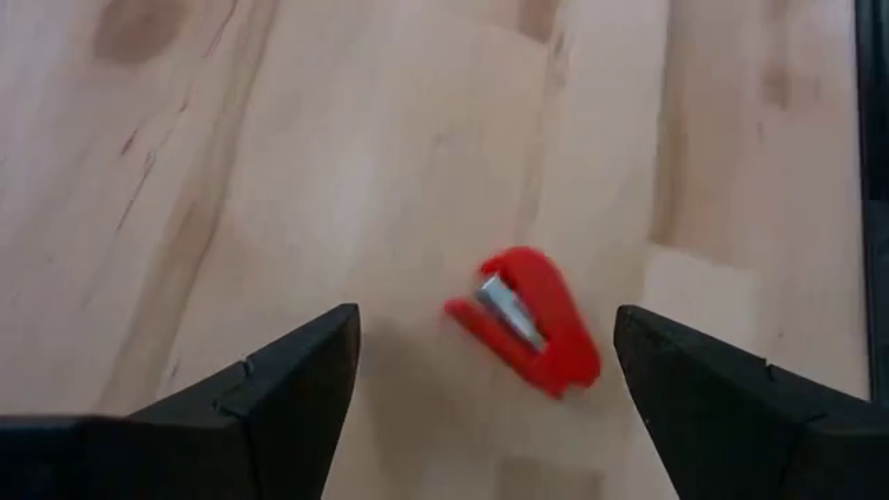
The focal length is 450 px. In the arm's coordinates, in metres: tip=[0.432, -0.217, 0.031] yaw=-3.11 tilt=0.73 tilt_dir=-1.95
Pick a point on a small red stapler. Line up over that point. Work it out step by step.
Small red stapler: at (527, 321)
Going straight down, the gripper lands at: (473, 337)
Error right in the image ≈ 0.012 m
Error up in the image ≈ 0.004 m
Image right, in the arm's axes = (cos(yaw), sin(yaw)) = (cos(-3.11), sin(-3.11)) = (-1.000, -0.032)
Image up, in the arm's axes = (-sin(yaw), cos(yaw)) = (0.032, -1.000)
Move = error right * image right + error up * image up = 0.012 * (-1.000, -0.032) + 0.004 * (0.032, -1.000) = (-0.012, -0.004) m
New position = tip + move = (0.432, -0.217) + (-0.012, -0.004) = (0.420, -0.221) m
Length of the move = sqrt((-0.012)^2 + (-0.004)^2) = 0.013 m
Lined up before moving (within 0.02 m)? 0.013 < 0.02, so yes
